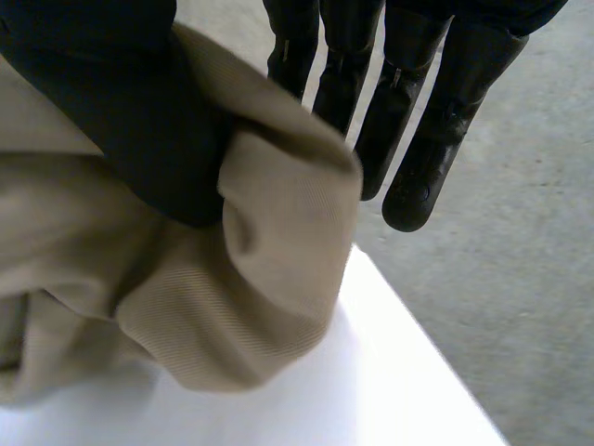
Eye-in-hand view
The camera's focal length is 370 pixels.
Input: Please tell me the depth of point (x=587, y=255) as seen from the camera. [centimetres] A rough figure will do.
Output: About 60 centimetres.
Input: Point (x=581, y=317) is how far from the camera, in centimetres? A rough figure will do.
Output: About 64 centimetres.
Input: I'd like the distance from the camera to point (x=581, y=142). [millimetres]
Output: About 530 millimetres.
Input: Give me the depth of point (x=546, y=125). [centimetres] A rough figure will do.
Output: About 52 centimetres.
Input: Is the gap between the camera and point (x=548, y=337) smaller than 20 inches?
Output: No.
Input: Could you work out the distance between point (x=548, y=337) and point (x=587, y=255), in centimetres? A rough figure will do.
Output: About 16 centimetres.
